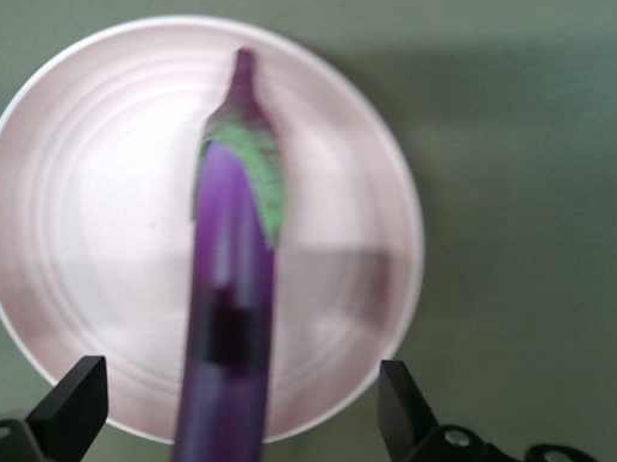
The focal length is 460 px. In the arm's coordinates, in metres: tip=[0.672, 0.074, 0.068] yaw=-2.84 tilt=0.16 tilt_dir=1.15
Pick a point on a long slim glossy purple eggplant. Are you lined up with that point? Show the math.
Long slim glossy purple eggplant: at (223, 404)
Going straight down, the gripper lands at: (251, 359)
Error right in the picture ≈ -0.011 m
Error up in the picture ≈ -0.018 m
Picture right, in the arm's axes = (cos(yaw), sin(yaw)) = (cos(-2.84), sin(-2.84)) = (-0.955, -0.297)
Picture up, in the arm's axes = (-sin(yaw), cos(yaw)) = (0.297, -0.955)
Move = error right · picture right + error up · picture up = -0.011 · (-0.955, -0.297) + (-0.018) · (0.297, -0.955) = (0.005, 0.020) m
New position = tip + move = (0.672, 0.074) + (0.005, 0.020) = (0.677, 0.094) m
Length of the move = √(0.005² + 0.020²) = 0.021 m
Lined up (within 0.02 m)? 0.021 ≥ 0.02, so no
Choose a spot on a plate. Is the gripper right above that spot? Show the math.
Plate: at (85, 225)
Going straight down, the gripper lands at: (251, 359)
Error right in the picture ≈ -0.087 m
Error up in the picture ≈ 0.043 m
Picture right, in the arm's axes = (cos(yaw), sin(yaw)) = (cos(-2.84), sin(-2.84)) = (-0.955, -0.297)
Picture up, in the arm's axes = (-sin(yaw), cos(yaw)) = (0.297, -0.955)
Move = error right · picture right + error up · picture up = -0.087 · (-0.955, -0.297) + 0.043 · (0.297, -0.955) = (0.096, -0.015) m
New position = tip + move = (0.672, 0.074) + (0.096, -0.015) = (0.768, 0.059) m
Length of the move = √(0.096² + (-0.015)²) = 0.097 m
Lined up (within 0.02 m)? 0.097 ≥ 0.02, so no
